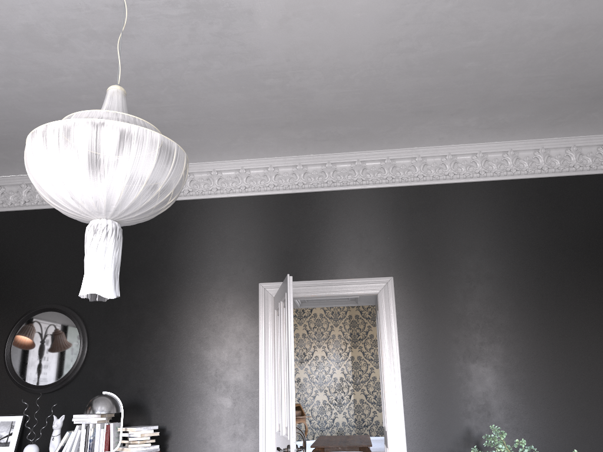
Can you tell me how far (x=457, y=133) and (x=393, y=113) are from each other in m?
0.85

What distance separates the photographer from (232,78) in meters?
4.30

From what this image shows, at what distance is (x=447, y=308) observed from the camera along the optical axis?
205 inches

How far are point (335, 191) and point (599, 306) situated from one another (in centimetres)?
285

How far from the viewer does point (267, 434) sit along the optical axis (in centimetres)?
504

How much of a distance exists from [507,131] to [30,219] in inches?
209

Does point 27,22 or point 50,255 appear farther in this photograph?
point 50,255

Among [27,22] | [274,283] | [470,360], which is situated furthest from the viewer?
[274,283]

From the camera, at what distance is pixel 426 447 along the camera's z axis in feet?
16.0

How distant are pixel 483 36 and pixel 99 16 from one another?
274cm

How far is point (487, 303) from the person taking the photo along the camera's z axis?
204 inches

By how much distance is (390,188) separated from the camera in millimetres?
5638

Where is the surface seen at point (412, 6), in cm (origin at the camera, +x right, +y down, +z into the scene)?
(75, -157, 355)

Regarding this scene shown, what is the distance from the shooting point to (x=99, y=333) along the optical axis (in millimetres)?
5506

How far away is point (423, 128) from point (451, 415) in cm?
279

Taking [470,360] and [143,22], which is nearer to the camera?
[143,22]

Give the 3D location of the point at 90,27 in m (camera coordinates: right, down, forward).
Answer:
(-1.48, -1.47, 3.67)

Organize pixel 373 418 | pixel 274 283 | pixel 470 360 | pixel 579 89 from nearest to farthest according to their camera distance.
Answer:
pixel 579 89 < pixel 470 360 < pixel 274 283 < pixel 373 418

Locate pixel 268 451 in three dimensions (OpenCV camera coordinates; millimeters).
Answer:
(-318, 2060, 4992)

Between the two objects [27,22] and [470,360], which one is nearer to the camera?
[27,22]

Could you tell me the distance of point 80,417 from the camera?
16.3ft

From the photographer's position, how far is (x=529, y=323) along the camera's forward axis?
509 centimetres

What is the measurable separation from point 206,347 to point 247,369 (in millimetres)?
487
